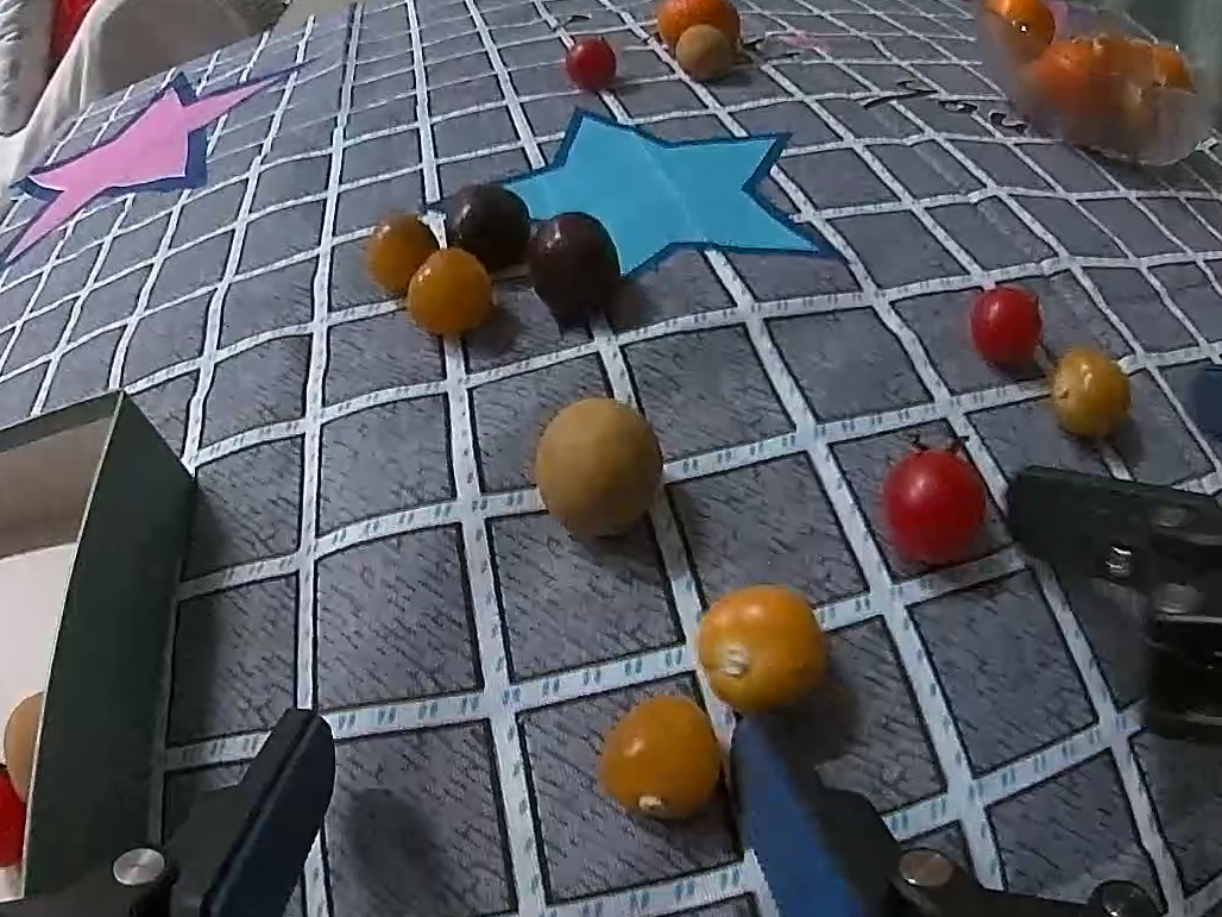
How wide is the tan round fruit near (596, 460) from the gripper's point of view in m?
0.025 metres
